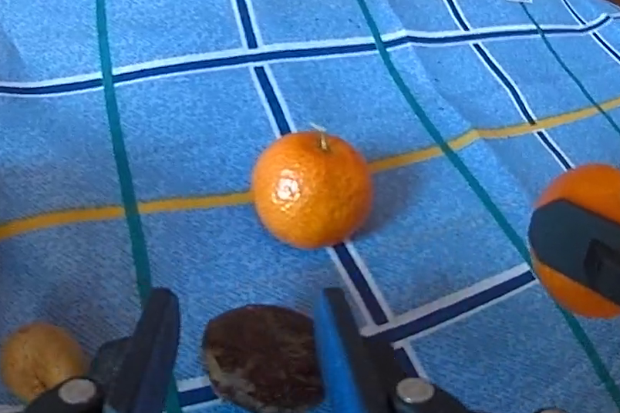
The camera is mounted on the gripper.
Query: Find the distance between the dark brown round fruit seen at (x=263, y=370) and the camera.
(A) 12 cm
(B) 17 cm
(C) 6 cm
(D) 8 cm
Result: A
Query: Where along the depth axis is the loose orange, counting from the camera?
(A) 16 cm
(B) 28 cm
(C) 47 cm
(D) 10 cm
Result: A
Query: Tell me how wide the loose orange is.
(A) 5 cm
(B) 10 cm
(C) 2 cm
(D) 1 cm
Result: A
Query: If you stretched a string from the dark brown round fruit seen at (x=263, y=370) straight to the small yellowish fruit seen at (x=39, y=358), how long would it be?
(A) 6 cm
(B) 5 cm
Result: A
